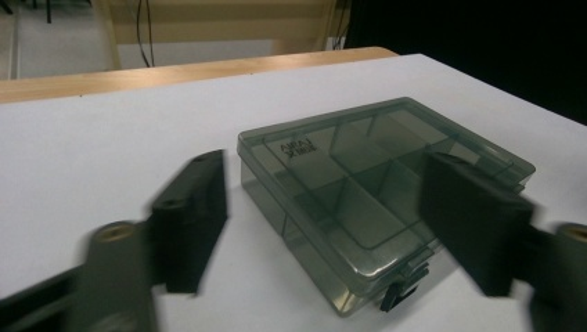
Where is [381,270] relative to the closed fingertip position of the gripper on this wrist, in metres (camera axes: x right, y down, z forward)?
(0.033, 0.049, 0.036)

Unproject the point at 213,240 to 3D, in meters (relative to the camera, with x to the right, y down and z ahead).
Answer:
(-0.023, 0.021, 0.086)

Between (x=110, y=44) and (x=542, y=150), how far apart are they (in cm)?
156.8

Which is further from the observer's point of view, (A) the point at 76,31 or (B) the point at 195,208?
(A) the point at 76,31

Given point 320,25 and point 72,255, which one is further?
point 320,25

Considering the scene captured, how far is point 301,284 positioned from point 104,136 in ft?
0.689

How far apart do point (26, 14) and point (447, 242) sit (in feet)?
10.773

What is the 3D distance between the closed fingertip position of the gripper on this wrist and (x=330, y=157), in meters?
0.107

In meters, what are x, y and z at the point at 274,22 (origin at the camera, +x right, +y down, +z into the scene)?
(-0.102, -0.786, 1.638)

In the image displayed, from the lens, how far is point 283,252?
0.647ft

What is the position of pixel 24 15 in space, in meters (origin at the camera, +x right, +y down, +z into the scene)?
(-2.056, -1.150, 2.286)

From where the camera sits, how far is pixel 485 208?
72mm

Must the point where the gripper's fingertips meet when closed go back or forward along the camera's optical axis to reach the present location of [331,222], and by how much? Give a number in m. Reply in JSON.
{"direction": "forward", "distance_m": 0.054}

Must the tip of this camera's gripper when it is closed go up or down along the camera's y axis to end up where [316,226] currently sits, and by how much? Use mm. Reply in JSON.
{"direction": "down", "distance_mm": 30}

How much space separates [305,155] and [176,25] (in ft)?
4.695

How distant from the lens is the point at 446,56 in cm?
112.1

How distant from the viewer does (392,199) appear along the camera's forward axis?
0.192 metres

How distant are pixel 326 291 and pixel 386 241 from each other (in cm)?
4.7

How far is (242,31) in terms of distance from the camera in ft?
5.137

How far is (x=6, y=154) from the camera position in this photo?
22.5 cm

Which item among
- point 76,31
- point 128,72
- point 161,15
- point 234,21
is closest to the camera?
point 128,72

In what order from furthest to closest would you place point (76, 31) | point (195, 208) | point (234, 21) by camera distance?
point (76, 31) > point (234, 21) > point (195, 208)

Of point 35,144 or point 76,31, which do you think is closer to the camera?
point 35,144

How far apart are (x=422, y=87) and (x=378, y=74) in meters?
0.072

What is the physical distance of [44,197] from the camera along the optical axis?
7.91 inches

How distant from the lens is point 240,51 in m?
2.197

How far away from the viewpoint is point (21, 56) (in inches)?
70.57
